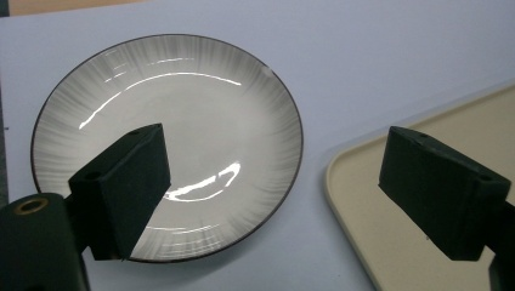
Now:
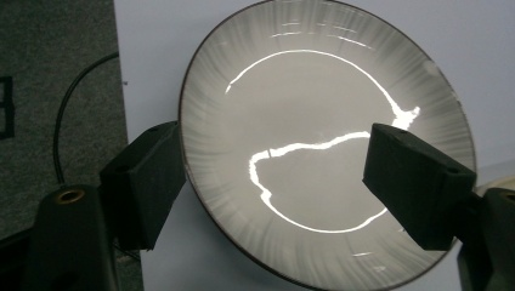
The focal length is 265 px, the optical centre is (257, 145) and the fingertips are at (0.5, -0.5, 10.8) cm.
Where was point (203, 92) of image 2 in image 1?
[65, 123]
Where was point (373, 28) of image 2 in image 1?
[218, 49]
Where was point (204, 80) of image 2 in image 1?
[64, 113]
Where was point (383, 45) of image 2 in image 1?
[231, 61]
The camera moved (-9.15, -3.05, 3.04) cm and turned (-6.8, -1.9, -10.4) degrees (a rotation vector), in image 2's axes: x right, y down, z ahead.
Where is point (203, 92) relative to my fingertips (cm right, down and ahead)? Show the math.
Match in image 1: (65, 123)
Lens distortion: small
Corrected for the turn = (65, 123) rotated by (6.8, 1.9, 10.4) degrees = (83, 58)
Shift in x = 83 - 203 = -120 px
Pixels from centre = 83 - 257 = -174 px
Depth = (focal length * move right - pixels from centre * move ahead) / shift = (265 * (-9.15) - (-174) * 3.04) / (-120) = (-2424.75 - (-528.96)) / (-120) = -1895.79 / (-120) = 15.8 cm
Right of the camera = (x - centre x) * depth / focal length = (203 - 257) * 15.8 / 265 = -3.2 cm
Down from the camera = (y - centre y) * depth / focal length = (92 - 145) * 15.8 / 265 = -3.2 cm
From the fingertips = (right, down, depth) - fingertips = (-3.2, -3.2, 15.8) - (0.5, -0.5, 10.8) = (-3.7, -2.7, 5.0) cm
Would the fingertips close on that exact spot? no
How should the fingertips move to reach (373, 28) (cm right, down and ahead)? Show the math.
Match in image 1: (218, 49)
Lens distortion: small
Corrected for the turn = (218, 49) rotated by (6.8, 1.9, 10.4) degrees = (247, 7)
Shift in x = 247 - 373 = -126 px
Pixels from centre = 247 - 257 = -10 px
Depth = (focal length * move right - pixels from centre * move ahead) / shift = (265 * (-9.15) - (-10) * 3.04) / (-126) = (-2424.75 - (-30.4)) / (-126) = -2394.35 / (-126) = 19.0 cm
Right of the camera = (x - centre x) * depth / focal length = (373 - 257) * 19.0 / 265 = 8.3 cm
Down from the camera = (y - centre y) * depth / focal length = (28 - 145) * 19.0 / 265 = -8.4 cm
From the fingertips = (right, down, depth) - fingertips = (8.3, -8.4, 19.0) - (0.5, -0.5, 10.8) = (7.8, -7.9, 8.2) cm
Would the fingertips close on that exact spot? no
